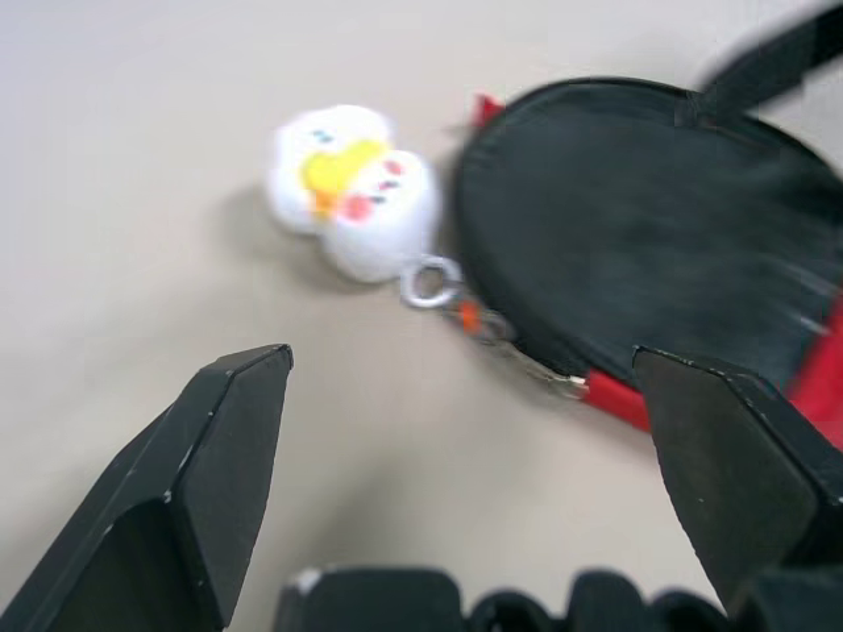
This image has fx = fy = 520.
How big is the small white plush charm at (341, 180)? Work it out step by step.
Actual size: about 7.0 cm
Opposite edges: (290, 122), (414, 261)
Size in pixels = sqrt((414 - 290)^2 + (261 - 122)^2) = 186 px
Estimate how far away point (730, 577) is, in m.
0.07
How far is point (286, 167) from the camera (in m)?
0.19
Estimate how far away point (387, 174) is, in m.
0.18
